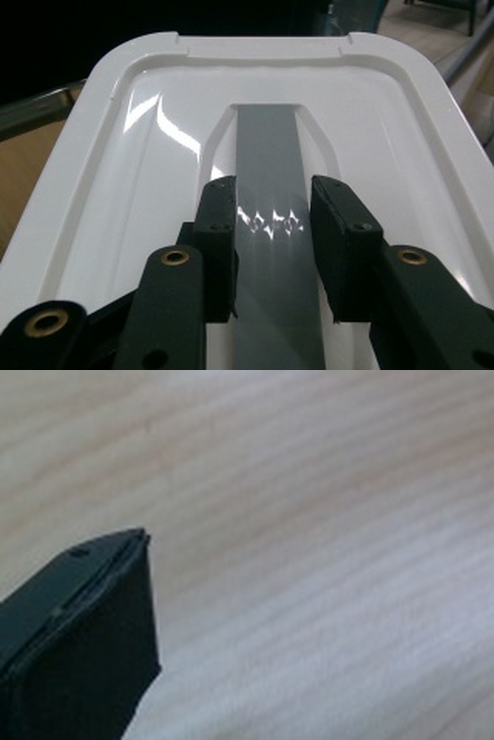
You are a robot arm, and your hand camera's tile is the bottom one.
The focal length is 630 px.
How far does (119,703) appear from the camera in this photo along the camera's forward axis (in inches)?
3.20

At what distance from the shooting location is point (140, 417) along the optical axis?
17.4cm

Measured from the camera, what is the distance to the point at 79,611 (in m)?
0.072

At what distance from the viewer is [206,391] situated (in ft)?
0.580

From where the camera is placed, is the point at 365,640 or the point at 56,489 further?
the point at 56,489

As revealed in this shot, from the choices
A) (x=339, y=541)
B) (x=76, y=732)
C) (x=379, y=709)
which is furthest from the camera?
(x=339, y=541)

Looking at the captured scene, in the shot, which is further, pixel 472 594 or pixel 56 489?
pixel 56 489

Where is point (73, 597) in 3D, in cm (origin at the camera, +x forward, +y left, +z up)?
(7.4, 1.9, -0.5)

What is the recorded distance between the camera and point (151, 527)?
0.157m

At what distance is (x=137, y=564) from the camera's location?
84mm

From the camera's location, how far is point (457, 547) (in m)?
0.145

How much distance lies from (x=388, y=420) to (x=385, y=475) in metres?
0.018

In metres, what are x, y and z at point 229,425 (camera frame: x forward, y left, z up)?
(0.170, 0.004, 0.034)

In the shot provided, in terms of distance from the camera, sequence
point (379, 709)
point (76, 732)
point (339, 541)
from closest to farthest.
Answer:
1. point (76, 732)
2. point (379, 709)
3. point (339, 541)

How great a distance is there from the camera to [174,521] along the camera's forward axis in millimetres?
157

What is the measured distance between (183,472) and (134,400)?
29 mm

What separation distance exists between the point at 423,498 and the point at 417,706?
0.053m

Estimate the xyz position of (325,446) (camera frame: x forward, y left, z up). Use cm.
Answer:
(16.4, -2.1, 2.9)

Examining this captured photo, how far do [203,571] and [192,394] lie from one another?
55 millimetres

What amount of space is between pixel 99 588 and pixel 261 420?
4.08 inches

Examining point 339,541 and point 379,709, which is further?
point 339,541

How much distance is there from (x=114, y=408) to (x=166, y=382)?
16 millimetres

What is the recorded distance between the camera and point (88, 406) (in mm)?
178
